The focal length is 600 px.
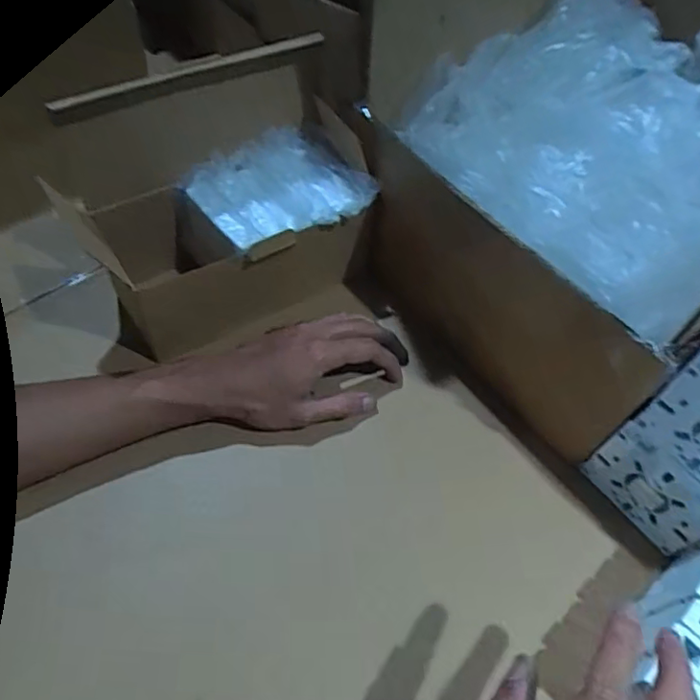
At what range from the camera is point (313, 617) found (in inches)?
15.89

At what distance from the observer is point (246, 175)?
494 mm

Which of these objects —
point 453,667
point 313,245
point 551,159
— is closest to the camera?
point 453,667

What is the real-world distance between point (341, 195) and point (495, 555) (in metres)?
0.304

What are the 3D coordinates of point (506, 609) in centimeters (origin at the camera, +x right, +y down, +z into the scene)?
(10.8, 17.9, 41.3)

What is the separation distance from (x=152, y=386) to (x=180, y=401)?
0.022 m

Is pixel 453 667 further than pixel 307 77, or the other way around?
pixel 307 77

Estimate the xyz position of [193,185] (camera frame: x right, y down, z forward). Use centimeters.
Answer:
(-12.7, -13.4, 48.5)

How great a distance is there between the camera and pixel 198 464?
453 mm

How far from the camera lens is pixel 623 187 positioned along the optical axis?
0.459 metres

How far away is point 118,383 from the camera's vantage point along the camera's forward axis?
42.9 cm

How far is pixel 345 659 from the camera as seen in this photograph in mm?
387

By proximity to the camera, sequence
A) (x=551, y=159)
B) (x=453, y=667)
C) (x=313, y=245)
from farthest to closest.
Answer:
(x=313, y=245) → (x=551, y=159) → (x=453, y=667)

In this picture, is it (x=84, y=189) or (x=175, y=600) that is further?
(x=84, y=189)

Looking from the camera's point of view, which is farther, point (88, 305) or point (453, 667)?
point (88, 305)

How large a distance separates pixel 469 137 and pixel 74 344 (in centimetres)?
36.4

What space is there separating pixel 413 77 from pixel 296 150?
11.1 cm

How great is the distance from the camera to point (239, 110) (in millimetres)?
466

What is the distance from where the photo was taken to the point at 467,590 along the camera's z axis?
417 millimetres

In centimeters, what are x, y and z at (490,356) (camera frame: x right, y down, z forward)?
(12.3, 0.5, 52.2)

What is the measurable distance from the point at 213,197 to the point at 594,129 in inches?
11.67

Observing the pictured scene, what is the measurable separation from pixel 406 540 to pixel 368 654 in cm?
8.0

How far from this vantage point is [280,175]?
0.492 m
